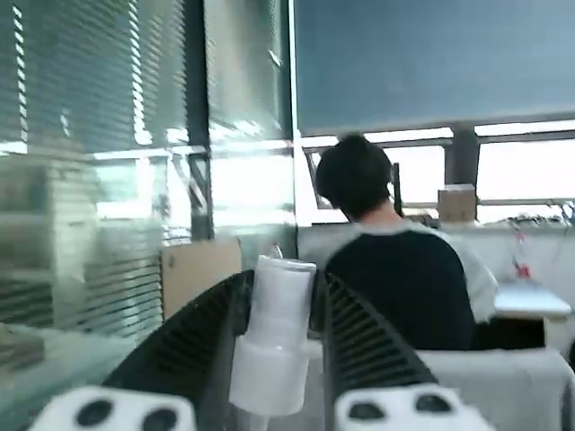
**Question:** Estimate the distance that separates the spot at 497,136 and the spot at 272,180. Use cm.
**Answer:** 112.1cm

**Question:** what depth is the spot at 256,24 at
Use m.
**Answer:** 1.601m

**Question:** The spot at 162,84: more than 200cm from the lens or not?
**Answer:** no

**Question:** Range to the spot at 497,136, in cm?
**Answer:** 195.8cm

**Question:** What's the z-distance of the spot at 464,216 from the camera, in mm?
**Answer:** 1915mm

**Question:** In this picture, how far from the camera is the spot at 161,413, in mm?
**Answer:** 71mm

